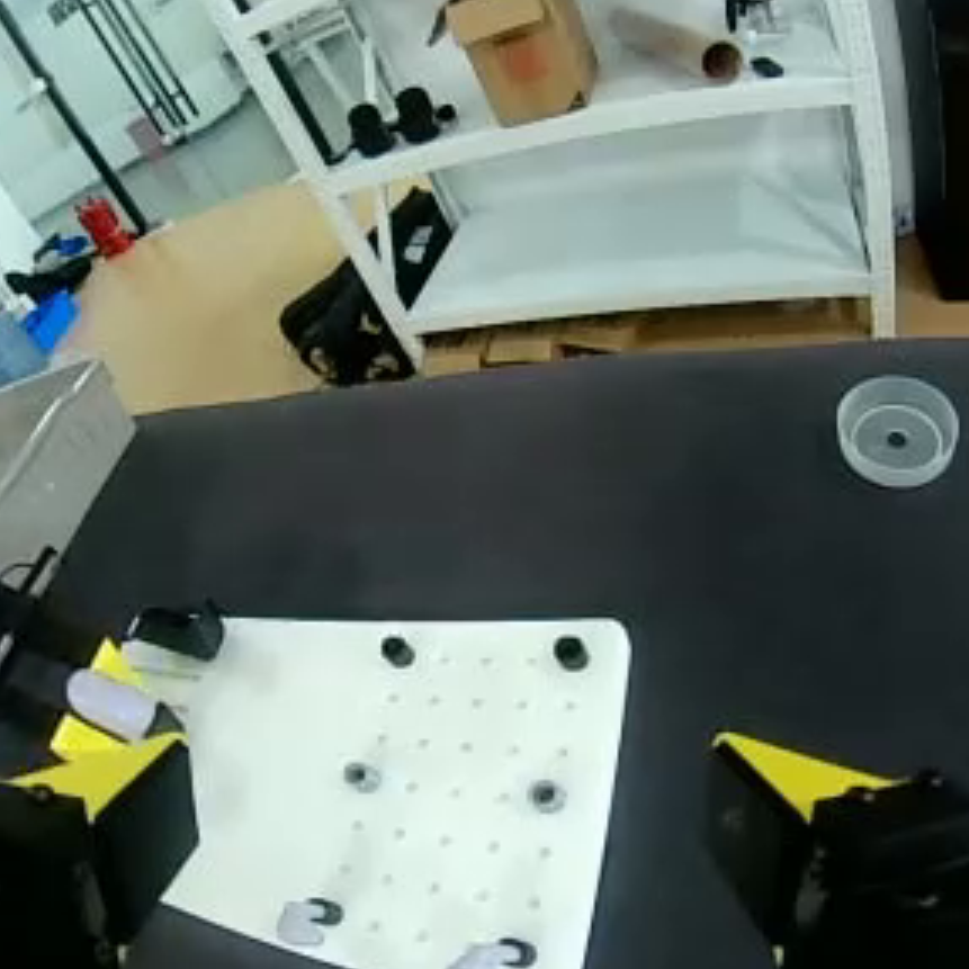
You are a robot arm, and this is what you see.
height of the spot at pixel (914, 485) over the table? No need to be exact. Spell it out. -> Zero centimetres
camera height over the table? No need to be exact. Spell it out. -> Twenty-six centimetres
